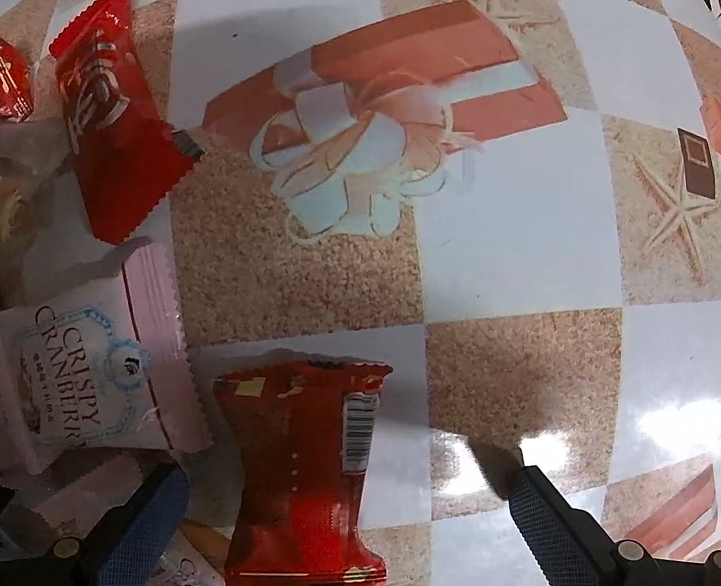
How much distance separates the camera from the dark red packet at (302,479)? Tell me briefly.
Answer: Depth: 8.5 cm.
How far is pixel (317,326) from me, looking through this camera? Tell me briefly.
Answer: Looks like 10.6 cm.
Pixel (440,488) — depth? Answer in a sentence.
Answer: Its depth is about 10.9 cm.
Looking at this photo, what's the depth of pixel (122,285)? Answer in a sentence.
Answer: Its depth is about 9.1 cm.
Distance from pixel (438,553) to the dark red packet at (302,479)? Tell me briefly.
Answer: About 6.6 cm, straight-line.
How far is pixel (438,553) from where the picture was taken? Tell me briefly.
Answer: Roughly 11.0 cm from the viewpoint.
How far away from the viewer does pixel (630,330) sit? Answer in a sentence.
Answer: That's 10.8 cm.
